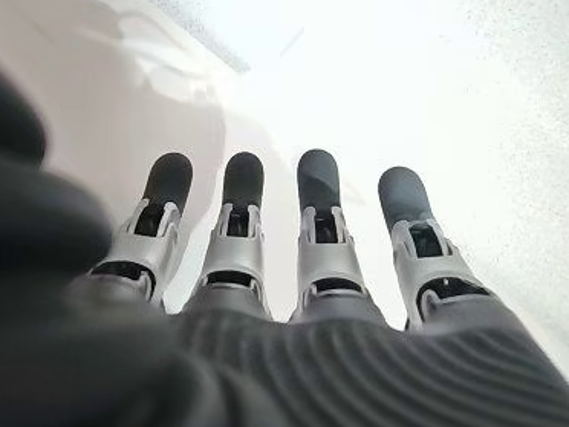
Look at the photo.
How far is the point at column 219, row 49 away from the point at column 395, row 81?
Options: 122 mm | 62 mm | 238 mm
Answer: 238 mm
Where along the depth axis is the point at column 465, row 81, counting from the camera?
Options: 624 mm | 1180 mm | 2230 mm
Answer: 624 mm
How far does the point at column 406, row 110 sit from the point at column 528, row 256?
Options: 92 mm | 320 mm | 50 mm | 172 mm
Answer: 320 mm
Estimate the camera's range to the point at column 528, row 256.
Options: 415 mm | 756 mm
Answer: 756 mm
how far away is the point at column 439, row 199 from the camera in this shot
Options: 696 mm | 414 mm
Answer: 696 mm
